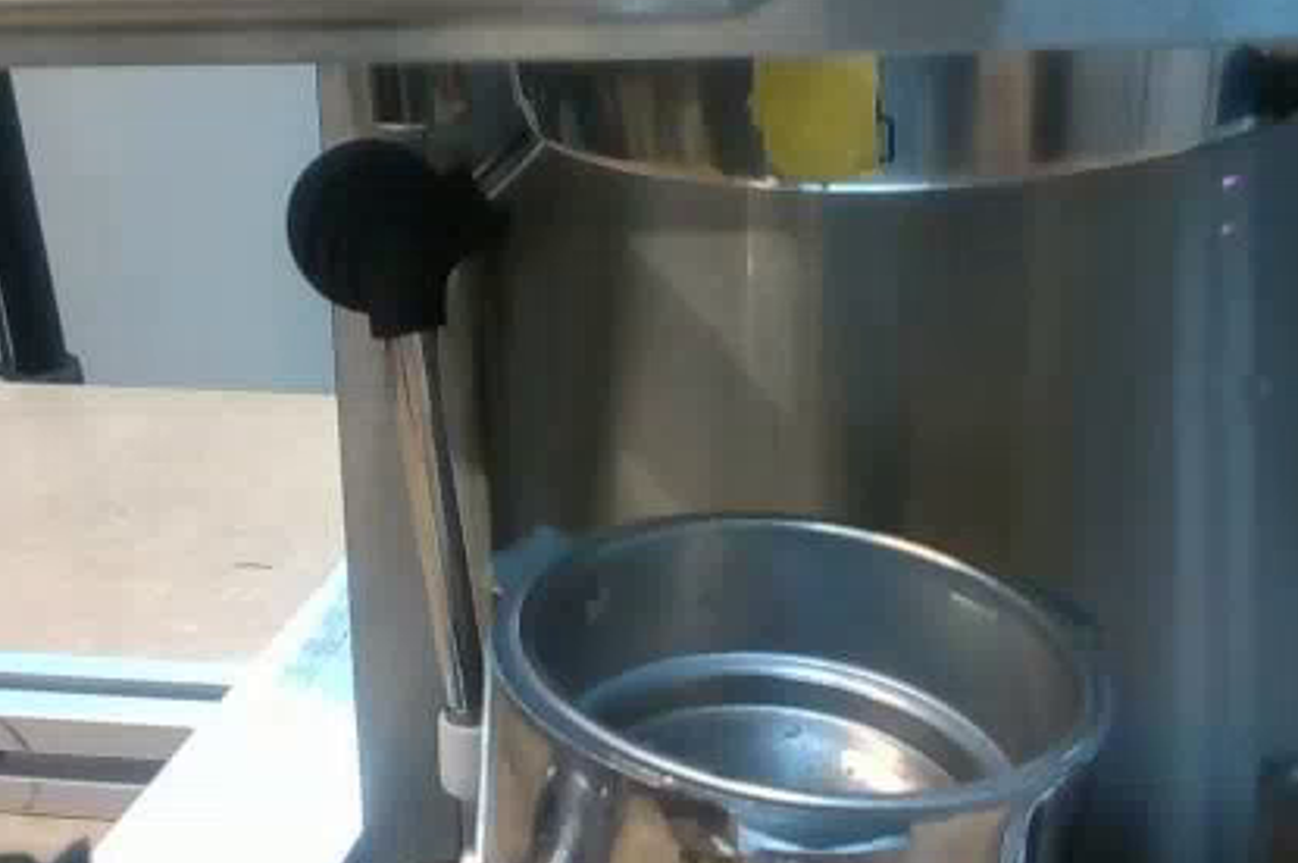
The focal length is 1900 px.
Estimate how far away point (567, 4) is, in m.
0.168
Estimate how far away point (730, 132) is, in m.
0.192
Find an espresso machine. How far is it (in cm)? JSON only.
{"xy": [1043, 154], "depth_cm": 18.9}
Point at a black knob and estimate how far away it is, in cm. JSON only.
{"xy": [383, 226], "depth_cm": 29.3}
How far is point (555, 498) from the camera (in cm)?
31.8
